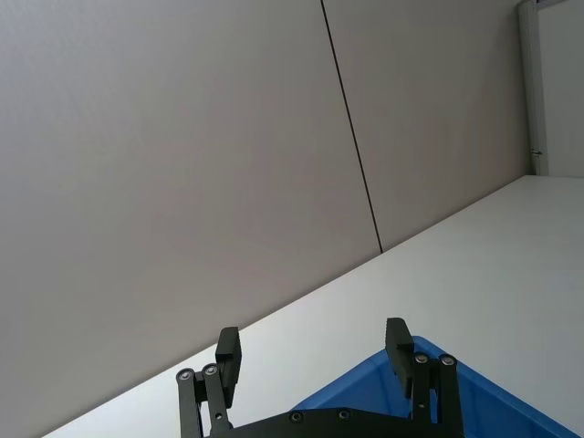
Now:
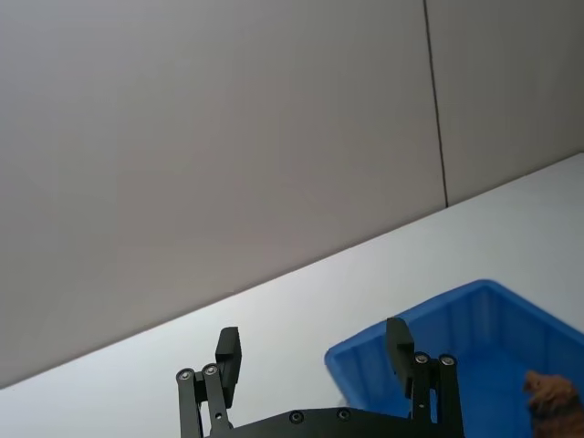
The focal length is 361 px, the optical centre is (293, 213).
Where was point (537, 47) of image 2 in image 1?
[445, 99]
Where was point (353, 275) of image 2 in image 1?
[293, 334]
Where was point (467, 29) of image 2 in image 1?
[381, 85]
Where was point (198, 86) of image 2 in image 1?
[113, 153]
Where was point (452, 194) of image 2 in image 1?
[386, 239]
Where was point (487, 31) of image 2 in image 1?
[400, 86]
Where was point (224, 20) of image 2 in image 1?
[139, 87]
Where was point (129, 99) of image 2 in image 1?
[34, 171]
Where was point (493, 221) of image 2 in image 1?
[425, 263]
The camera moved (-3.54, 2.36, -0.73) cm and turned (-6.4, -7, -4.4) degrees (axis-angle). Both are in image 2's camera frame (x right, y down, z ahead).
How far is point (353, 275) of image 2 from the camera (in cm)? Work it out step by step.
Same point in image 1: (293, 334)
Lens distortion: small
With the camera's turn undone = (293, 334) rotated by (6.4, 7, 4.4) degrees = (329, 292)
Parallax in x = 329 - 353 = -24 px
Pixels from centre = 329 - 293 = 36 px
Depth = (focal length * move right - pixels from centre * move ahead) / parallax = (361 * (-3.54) - 36 * (-0.73)) / (-24) = (-1277.94 - (-26.28)) / (-24) = -1251.66 / (-24) = 52.2 cm
